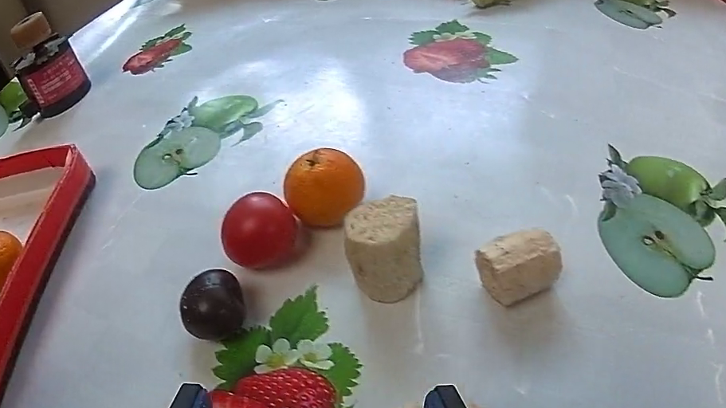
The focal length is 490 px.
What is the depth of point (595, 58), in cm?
26.6
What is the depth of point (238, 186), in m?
0.254
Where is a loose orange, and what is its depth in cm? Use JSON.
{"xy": [325, 187], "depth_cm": 20.2}
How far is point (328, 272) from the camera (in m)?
0.206
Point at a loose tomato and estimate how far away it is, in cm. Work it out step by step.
Location: (259, 229)
Edge pixels: (233, 262), (288, 206)
Apparent span = sqrt((288 - 233)^2 + (262 - 206)^2) = 78 px
Physical span: about 3.3 cm
Distance = focal length * physical span / apparent span = 490 * 3.3 / 78 = 20.7 cm
